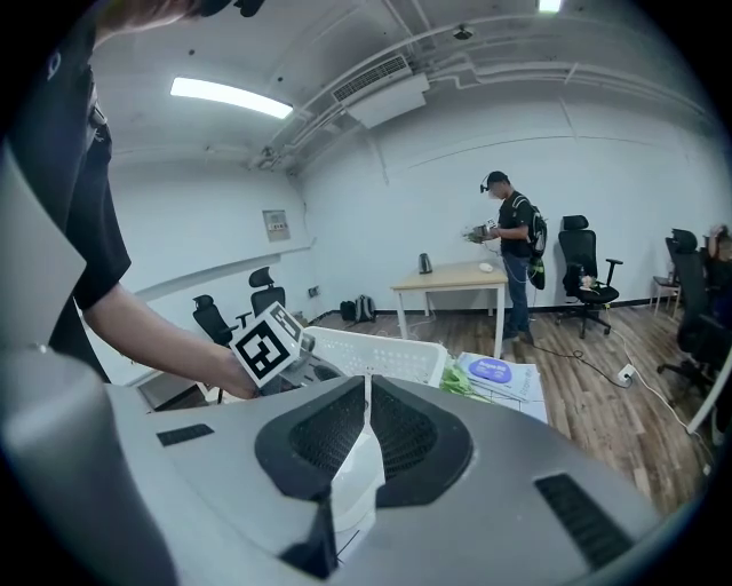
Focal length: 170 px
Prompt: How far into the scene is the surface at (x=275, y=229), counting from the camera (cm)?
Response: 269.9

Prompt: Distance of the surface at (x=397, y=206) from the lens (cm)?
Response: 231.2

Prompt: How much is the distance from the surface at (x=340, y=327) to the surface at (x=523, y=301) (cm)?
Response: 253.6

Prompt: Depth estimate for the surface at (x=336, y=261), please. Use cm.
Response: 314.8

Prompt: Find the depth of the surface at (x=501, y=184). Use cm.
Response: 109.9

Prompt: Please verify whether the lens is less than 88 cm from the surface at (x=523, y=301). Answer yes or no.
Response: No

